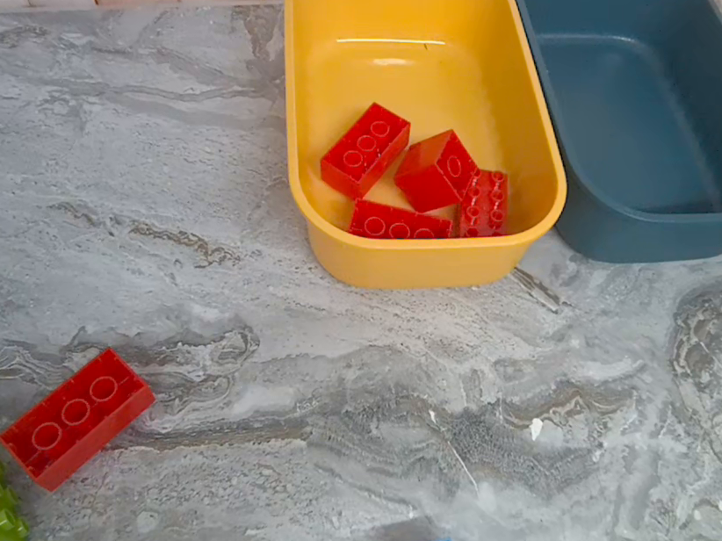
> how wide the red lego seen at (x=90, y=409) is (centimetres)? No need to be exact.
Approximately 4 centimetres
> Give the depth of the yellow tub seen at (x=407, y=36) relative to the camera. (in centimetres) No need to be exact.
Approximately 47 centimetres
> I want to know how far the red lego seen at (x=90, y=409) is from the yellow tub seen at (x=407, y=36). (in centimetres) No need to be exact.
Approximately 34 centimetres
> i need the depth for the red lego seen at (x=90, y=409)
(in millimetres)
Approximately 302 millimetres
